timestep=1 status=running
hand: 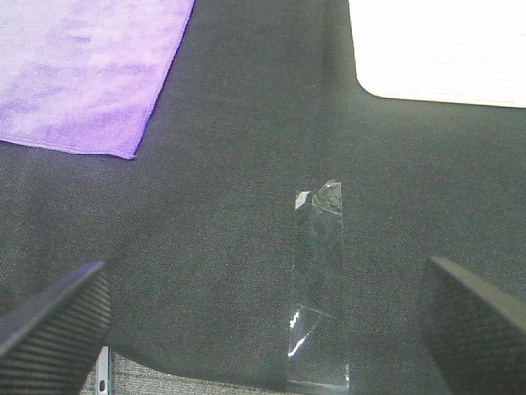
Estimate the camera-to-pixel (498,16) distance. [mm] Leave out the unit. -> 563
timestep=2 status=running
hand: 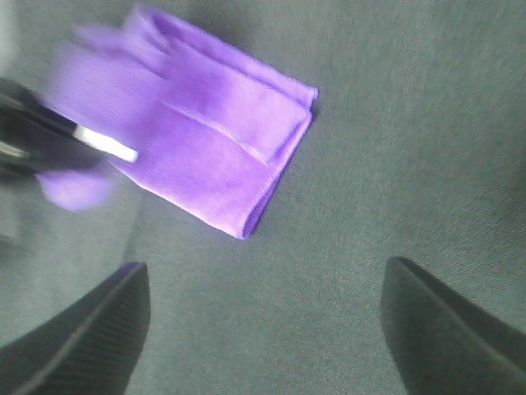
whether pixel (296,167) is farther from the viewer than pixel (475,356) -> yes
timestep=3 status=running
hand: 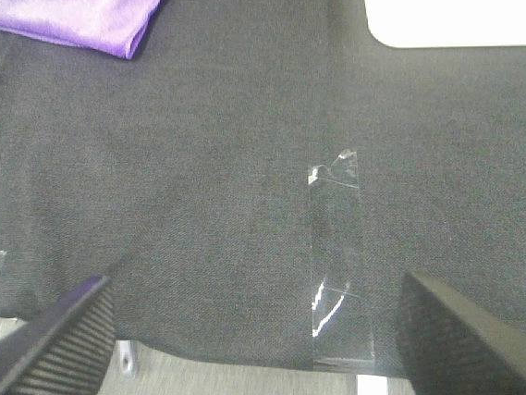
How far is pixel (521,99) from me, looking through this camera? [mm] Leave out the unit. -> 446
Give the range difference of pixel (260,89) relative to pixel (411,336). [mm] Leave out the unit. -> 345
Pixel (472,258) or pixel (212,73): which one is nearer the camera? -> pixel (472,258)
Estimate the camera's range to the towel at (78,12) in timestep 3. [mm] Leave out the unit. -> 498
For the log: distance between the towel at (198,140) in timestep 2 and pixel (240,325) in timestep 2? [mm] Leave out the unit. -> 173
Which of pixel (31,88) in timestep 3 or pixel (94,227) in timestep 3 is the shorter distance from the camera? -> pixel (94,227) in timestep 3
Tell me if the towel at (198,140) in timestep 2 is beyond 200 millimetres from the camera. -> yes
